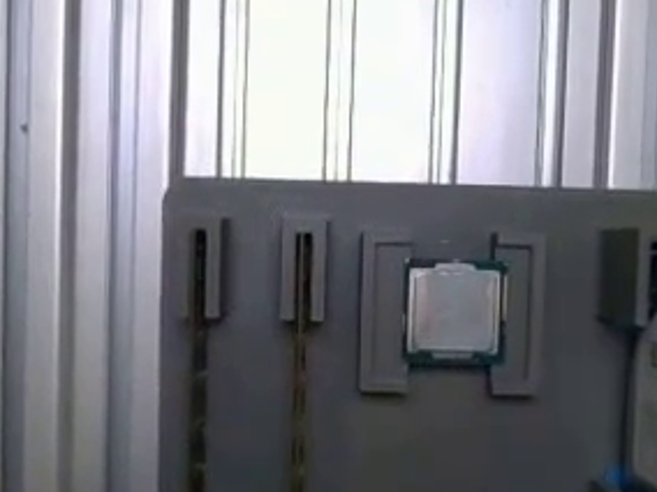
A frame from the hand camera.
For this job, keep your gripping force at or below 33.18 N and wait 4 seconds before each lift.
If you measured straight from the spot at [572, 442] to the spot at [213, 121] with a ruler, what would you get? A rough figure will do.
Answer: About 18 cm
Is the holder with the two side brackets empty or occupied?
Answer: Occupied, by a processor chip
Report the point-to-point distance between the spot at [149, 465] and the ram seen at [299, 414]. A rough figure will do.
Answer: About 6 cm
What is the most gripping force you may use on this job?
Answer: 33.18 N
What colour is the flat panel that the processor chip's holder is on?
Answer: The panel is dark grey.
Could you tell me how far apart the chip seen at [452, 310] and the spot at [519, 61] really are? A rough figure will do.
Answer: About 10 cm
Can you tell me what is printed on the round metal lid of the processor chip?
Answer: The lid is squarish, not round, and no printing is readable.
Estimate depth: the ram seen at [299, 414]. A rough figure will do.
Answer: About 33 cm
